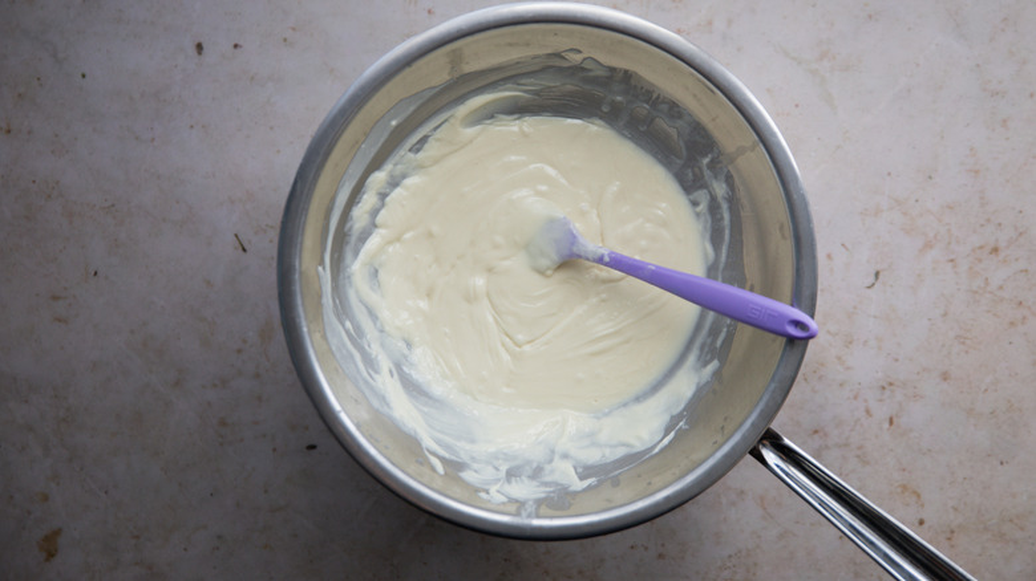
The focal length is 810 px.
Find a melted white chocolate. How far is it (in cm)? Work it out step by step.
Location: (521, 320)
Endpoints: (505, 118), (550, 492)
Size in the image = √((550 - 505)² + (492 - 118)²) = 377 px
Physical size ≈ 16.4 cm
Depth = focal length × physical size / size in the image = 810 × 16.4 / 377 = 35.2 cm
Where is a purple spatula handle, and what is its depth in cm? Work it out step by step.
Location: (716, 296)
Endpoints: (581, 256), (817, 330)
Size in the image = √((817 - 581)² + (330 - 256)²) = 247 px
Physical size ≈ 9.3 cm
Depth = focal length × physical size / size in the image = 810 × 9.3 / 247 = 30.5 cm
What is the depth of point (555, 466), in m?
0.337
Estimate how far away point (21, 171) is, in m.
0.362
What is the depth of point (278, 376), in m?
0.358
